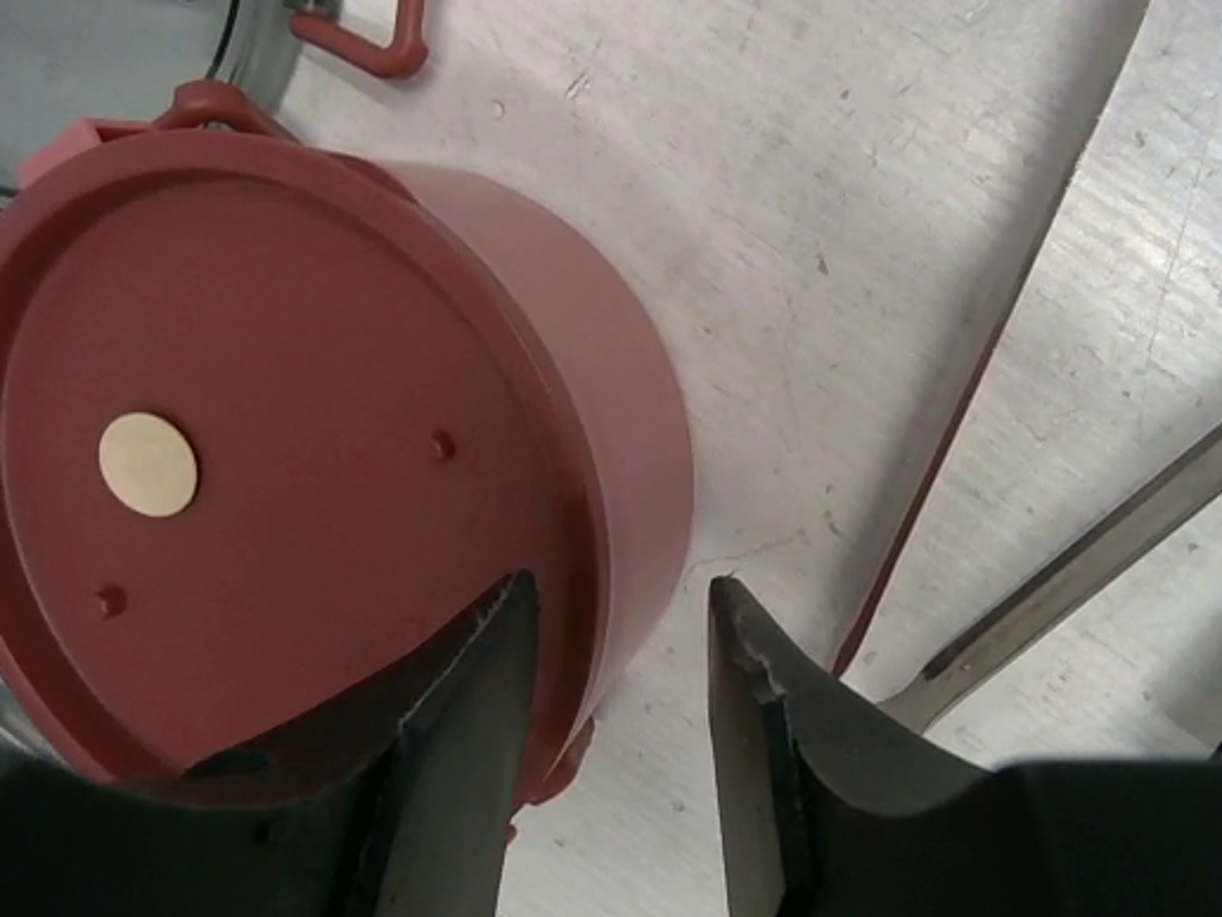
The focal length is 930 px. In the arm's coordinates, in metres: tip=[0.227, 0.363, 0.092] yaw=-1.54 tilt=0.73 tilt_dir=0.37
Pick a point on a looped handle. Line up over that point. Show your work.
Looped handle: at (399, 58)
Spot straight below the gripper: (722, 508)
Offset right in the image ≈ -0.070 m
Offset up in the image ≈ 0.098 m
Image right, in the arm's axes = (cos(yaw), sin(yaw)) = (cos(-1.54), sin(-1.54)) = (0.031, -1.000)
Image up, in the arm's axes = (-sin(yaw), cos(yaw)) = (1.000, 0.031)
Move = offset right * image right + offset up * image up = -0.070 * (0.031, -1.000) + 0.098 * (1.000, 0.031) = (0.096, 0.073) m
Target = tip + move = (0.227, 0.363) + (0.096, 0.073) = (0.323, 0.436) m
Length of the move = sqrt(0.096^2 + 0.073^2) = 0.121 m
Lined up already (within 0.02 m)? 0.121 >= 0.02, so no
